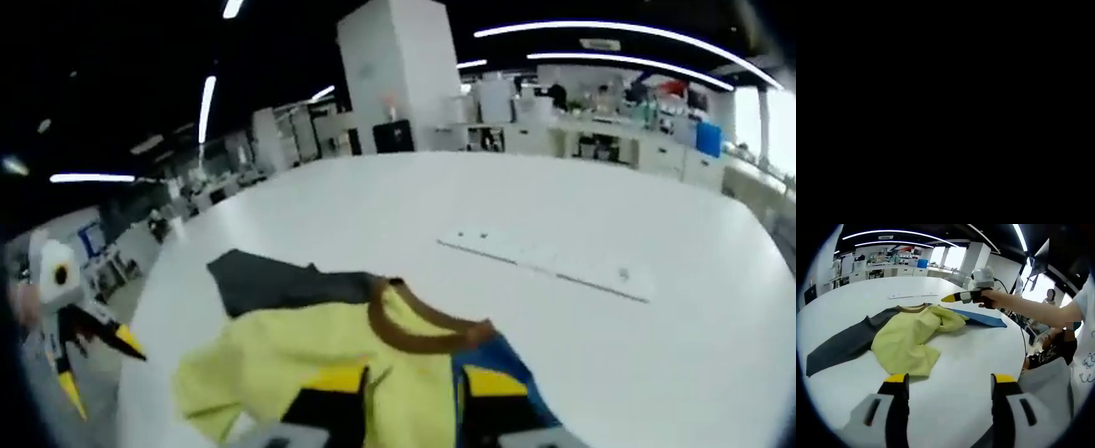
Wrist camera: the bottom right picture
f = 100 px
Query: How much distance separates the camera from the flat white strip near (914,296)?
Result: The picture puts the flat white strip near (914,296) at a depth of 47 cm.
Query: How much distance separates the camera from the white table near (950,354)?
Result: The picture puts the white table near (950,354) at a depth of 25 cm.
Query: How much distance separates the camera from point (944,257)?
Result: The picture puts point (944,257) at a depth of 466 cm.
